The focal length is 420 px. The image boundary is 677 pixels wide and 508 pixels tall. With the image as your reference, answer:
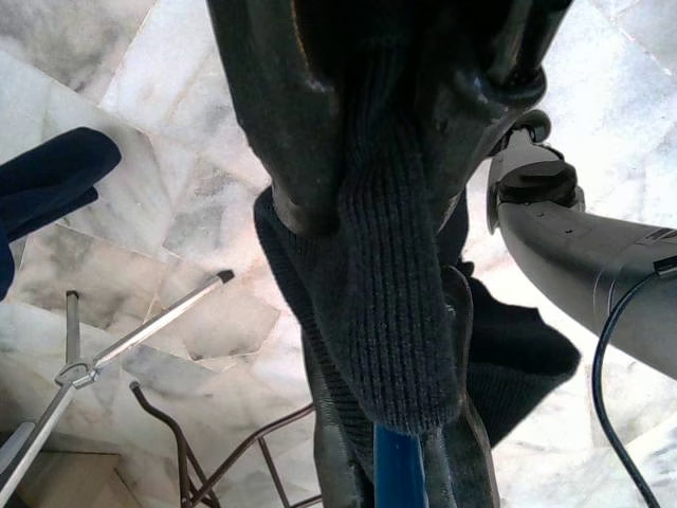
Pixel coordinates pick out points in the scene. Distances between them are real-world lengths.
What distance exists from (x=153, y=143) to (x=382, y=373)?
2.913 ft

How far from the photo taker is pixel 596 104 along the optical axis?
27.82 inches

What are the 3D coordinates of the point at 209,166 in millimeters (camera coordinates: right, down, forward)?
(-258, -188, 843)

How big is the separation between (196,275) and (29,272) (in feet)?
1.410

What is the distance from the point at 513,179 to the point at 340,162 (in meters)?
0.432

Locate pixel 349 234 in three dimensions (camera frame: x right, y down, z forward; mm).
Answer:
(2, -4, 62)

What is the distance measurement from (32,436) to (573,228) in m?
0.919

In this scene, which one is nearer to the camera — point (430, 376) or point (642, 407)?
point (430, 376)

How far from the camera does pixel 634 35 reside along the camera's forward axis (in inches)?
25.79

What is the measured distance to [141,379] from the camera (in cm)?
119.0

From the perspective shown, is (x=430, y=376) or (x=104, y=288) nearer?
(x=430, y=376)

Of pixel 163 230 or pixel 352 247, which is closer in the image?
pixel 352 247

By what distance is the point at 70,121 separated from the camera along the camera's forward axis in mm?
823

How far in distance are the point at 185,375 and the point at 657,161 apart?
1192mm

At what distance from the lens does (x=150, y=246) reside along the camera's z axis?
37.46 inches

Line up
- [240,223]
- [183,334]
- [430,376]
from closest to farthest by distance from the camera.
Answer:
[430,376], [240,223], [183,334]

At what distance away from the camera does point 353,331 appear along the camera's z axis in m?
0.063

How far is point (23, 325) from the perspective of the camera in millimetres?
1117

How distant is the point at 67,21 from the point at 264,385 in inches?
36.26

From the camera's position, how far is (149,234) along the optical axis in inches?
36.83

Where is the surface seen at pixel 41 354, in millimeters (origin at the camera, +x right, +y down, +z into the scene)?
(-834, 263, 1170)

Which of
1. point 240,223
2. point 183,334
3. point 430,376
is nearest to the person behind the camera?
point 430,376

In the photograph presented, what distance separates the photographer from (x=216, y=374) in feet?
3.793
